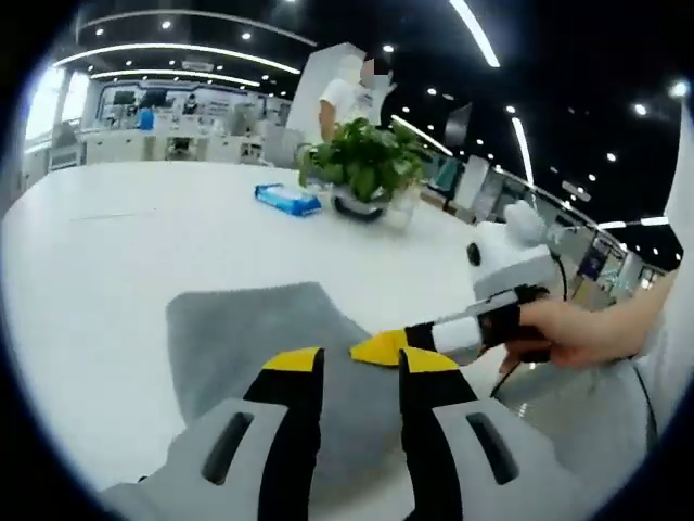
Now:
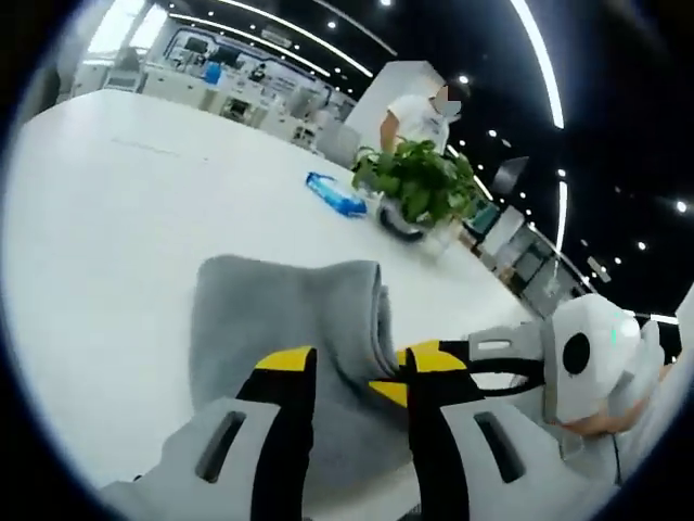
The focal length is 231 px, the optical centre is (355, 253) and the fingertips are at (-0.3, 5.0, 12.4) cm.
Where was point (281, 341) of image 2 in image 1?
[252, 358]
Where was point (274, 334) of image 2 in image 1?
[244, 354]
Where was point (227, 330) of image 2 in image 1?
[200, 360]
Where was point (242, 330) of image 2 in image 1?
[213, 357]
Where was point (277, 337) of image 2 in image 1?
[246, 355]
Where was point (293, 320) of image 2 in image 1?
[260, 337]
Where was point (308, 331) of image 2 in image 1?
[278, 343]
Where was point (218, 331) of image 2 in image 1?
[193, 362]
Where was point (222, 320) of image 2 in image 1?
[195, 352]
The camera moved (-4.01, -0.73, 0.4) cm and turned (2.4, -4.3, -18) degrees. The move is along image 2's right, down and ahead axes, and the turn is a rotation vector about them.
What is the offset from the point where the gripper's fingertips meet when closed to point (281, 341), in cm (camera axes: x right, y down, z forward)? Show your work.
Same point in image 1: (252, 358)
Lens distortion: too large to triangulate
Estimated depth ~ 15.8 cm
Right of the camera ~ -5.6 cm
Down from the camera ~ 6.6 cm
From the fingertips = (right, down, depth) - fingertips = (-5.6, 6.6, 15.8) - (-0.3, 5.0, 12.4) = (-5.3, 1.6, 3.4) cm
Between the fingers? no
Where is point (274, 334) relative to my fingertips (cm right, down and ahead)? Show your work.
Same point in image 1: (244, 354)
Lens distortion: too large to triangulate
Estimated depth ~ 15.9 cm
Right of the camera ~ -6.1 cm
Down from the camera ~ 6.2 cm
From the fingertips = (right, down, depth) - fingertips = (-6.1, 6.2, 15.9) - (-0.3, 5.0, 12.4) = (-5.8, 1.2, 3.5) cm
Between the fingers? no
